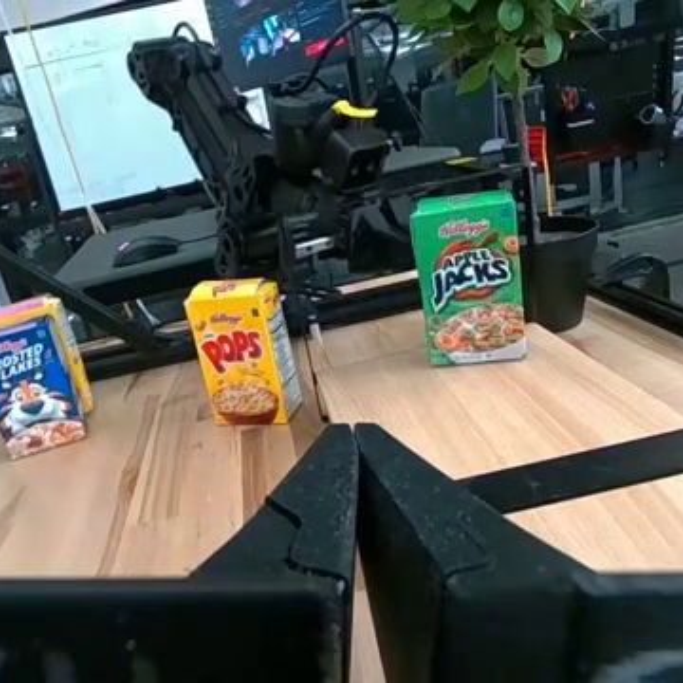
Operator: To put the blue cereal box at (19,367) at the image centre by turning the camera, should the camera turn left or right?
[1] left
[2] right
Robot: [1]
Operator: If this photo were mirrored left to right, would the green box at (463,226) end up on the right half?
[1] no
[2] yes
Robot: [1]
